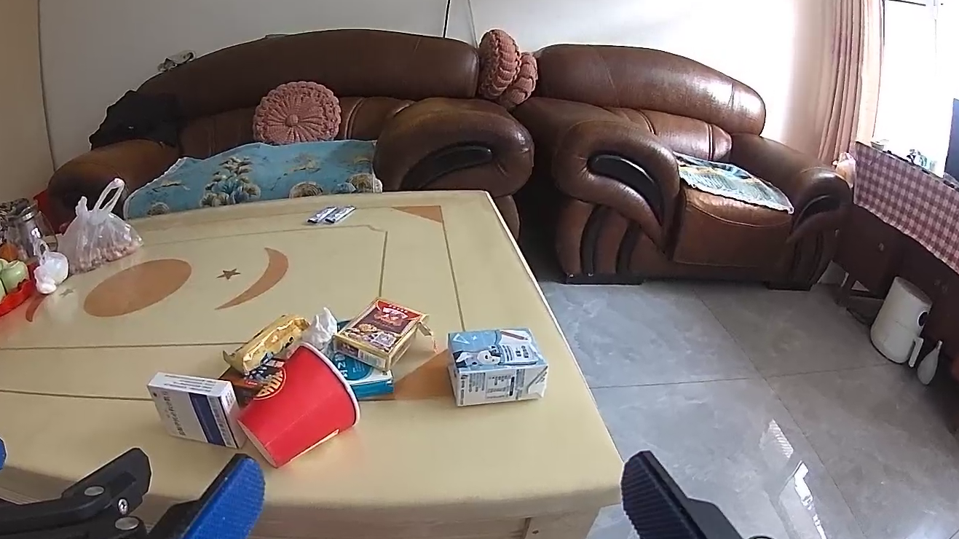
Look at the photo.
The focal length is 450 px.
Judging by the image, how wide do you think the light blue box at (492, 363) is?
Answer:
about 8.7 centimetres
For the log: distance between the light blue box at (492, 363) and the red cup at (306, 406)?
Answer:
about 16.4 centimetres
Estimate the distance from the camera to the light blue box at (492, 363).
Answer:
about 39.2 centimetres
